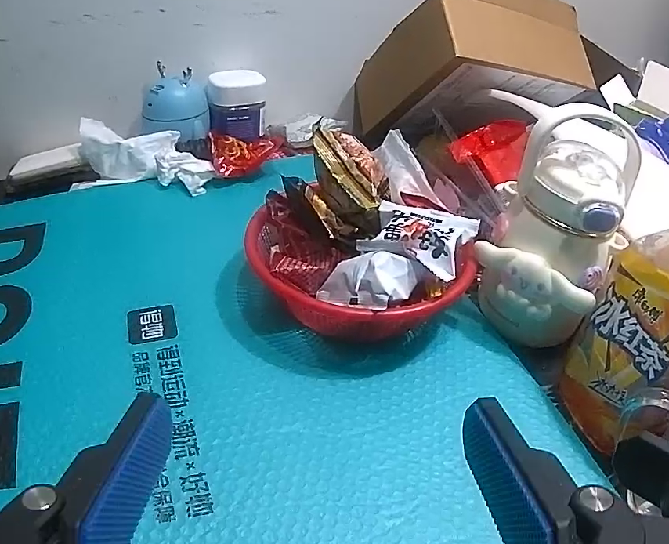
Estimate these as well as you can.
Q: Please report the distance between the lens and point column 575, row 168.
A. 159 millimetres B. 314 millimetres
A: B
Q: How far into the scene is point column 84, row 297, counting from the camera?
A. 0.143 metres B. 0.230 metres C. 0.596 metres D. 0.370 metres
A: D
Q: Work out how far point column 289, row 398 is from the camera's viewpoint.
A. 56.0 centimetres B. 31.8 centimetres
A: B
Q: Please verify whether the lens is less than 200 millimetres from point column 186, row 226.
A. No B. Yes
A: A
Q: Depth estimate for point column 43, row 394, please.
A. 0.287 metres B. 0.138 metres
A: A
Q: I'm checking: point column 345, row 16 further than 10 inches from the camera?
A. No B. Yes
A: B
